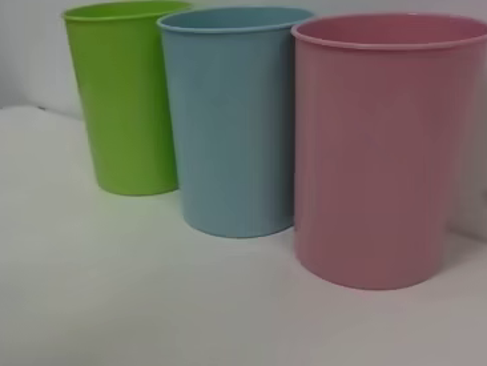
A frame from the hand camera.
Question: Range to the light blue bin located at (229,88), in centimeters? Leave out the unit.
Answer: 49.7

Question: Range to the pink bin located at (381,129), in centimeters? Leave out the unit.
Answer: 41.0

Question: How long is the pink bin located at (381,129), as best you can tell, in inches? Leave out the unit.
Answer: 10.3

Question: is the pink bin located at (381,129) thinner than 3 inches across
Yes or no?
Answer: no

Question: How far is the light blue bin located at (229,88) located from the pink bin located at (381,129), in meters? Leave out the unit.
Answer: 0.157

